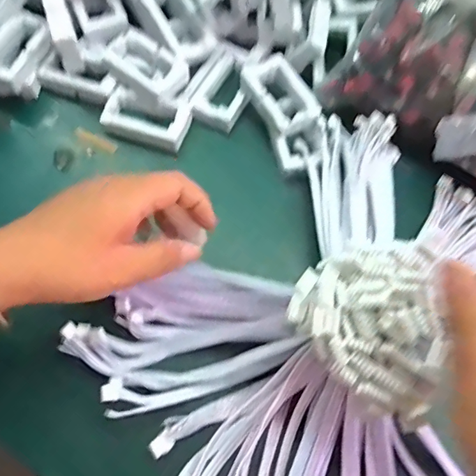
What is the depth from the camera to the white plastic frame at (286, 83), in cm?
38.8
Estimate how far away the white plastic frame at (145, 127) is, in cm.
39.3
